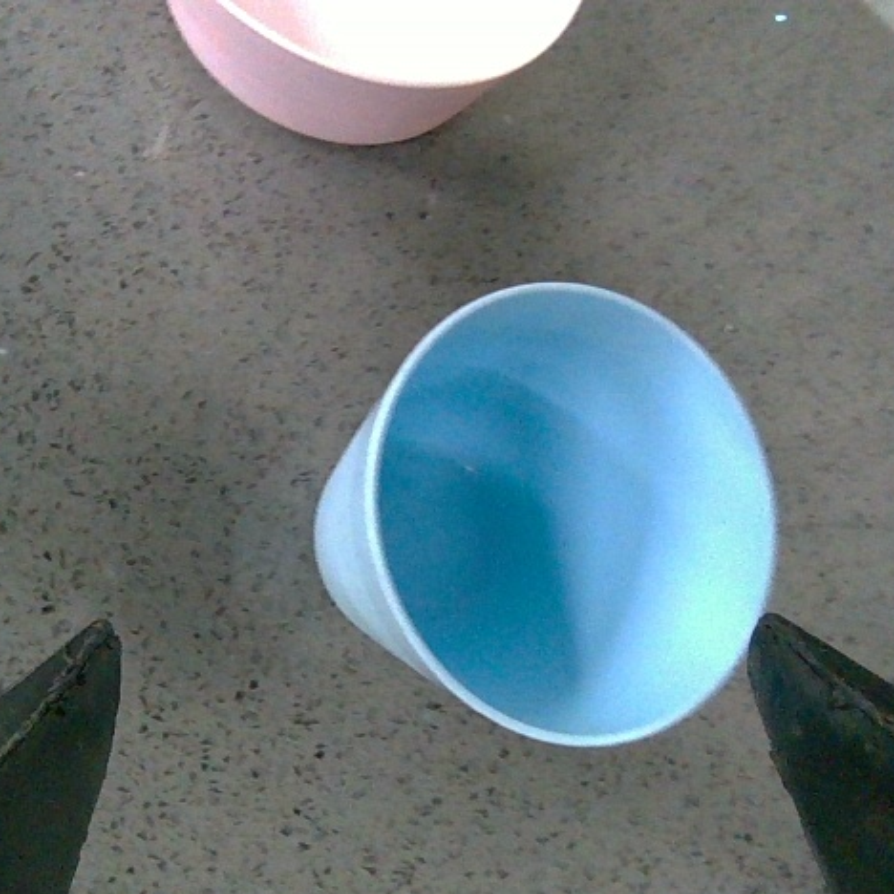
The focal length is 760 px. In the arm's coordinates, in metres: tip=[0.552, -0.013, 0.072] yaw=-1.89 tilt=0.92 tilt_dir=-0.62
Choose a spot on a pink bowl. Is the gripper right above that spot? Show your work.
Pink bowl: at (344, 71)
Spot straight below the gripper: (397, 645)
Error right in the image ≈ -0.004 m
Error up in the image ≈ 0.127 m
Image right, in the arm's axes = (cos(yaw), sin(yaw)) = (cos(-1.89), sin(-1.89)) = (-0.314, -0.949)
Image up, in the arm's axes = (-sin(yaw), cos(yaw)) = (0.949, -0.314)
Move = error right × image right + error up × image up = -0.004 × (-0.314, -0.949) + 0.127 × (0.949, -0.314) = (0.122, -0.036) m
Target = tip + move = (0.552, -0.013) + (0.122, -0.036) = (0.674, -0.049) m
Distance to move = √(0.122² + (-0.036)²) = 0.127 m
Lined up (within 0.02 m)? 0.127 ≥ 0.02, so no
